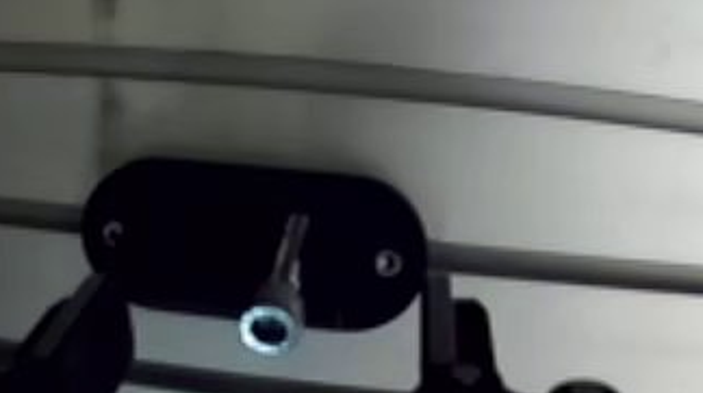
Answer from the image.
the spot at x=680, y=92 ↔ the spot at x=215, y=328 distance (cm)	15.9
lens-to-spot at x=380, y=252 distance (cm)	23.9
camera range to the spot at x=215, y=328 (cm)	25.9
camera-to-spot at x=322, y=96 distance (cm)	23.8
